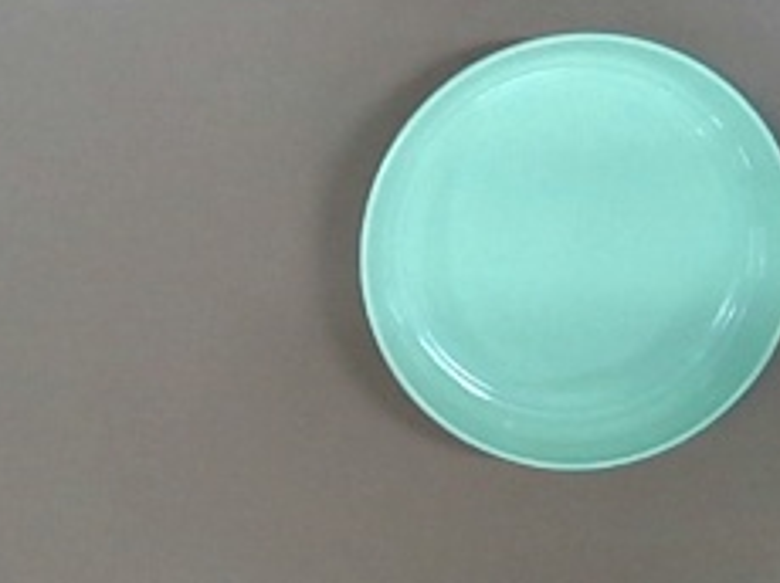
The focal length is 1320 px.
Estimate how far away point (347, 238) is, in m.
0.613
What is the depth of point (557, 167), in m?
0.604
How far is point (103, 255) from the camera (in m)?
0.611
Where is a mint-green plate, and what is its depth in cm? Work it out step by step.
Location: (585, 208)
Edges: (579, 35), (579, 469)
Size in the image = 469 - 35 = 434 px
Physical size ≈ 19.9 cm
Distance = focal length · physical size / size in the image = 1320 · 19.9 / 434 = 60.5 cm
